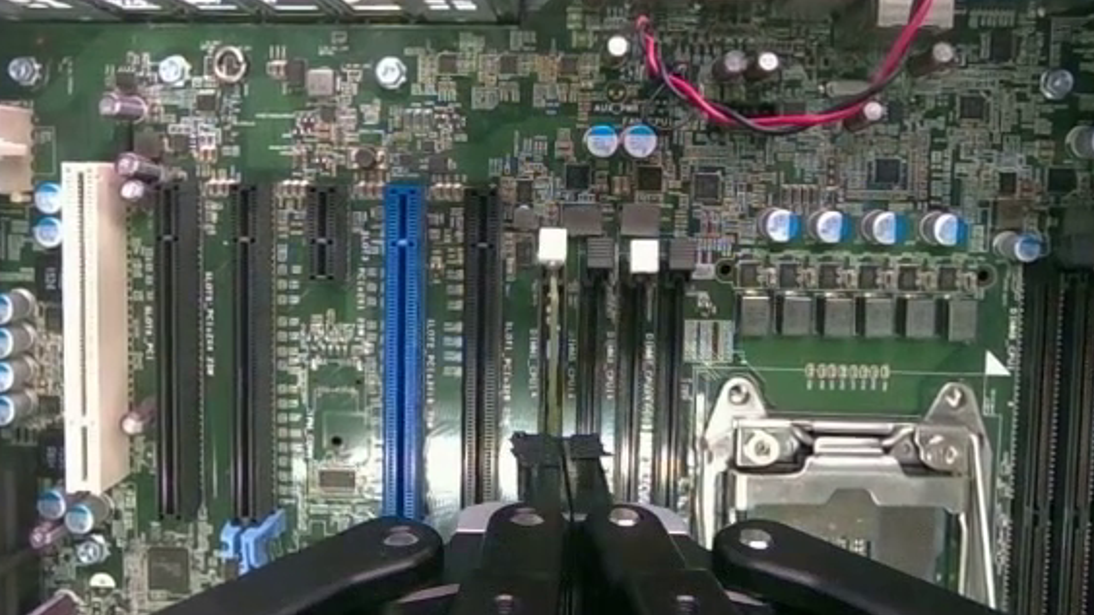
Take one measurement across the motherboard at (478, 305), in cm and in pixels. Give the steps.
Physical size ~ 26.3 cm
Edge pixels: (39, 320), (1022, 287)
Size in the image = sqrt((1022 - 39)**2 + (320 - 287)**2) = 984 px
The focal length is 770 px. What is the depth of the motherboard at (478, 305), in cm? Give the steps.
Depth = focal length * physical size / size in the image = 770 * 26.3 / 984 = 20.6 cm
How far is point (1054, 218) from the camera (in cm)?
19.4
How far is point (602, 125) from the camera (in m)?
0.20
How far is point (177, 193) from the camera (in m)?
0.20
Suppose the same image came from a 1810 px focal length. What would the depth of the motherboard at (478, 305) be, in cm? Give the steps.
Depth = focal length * physical size / size in the image = 1810 * 26.3 / 984 = 48.4 cm
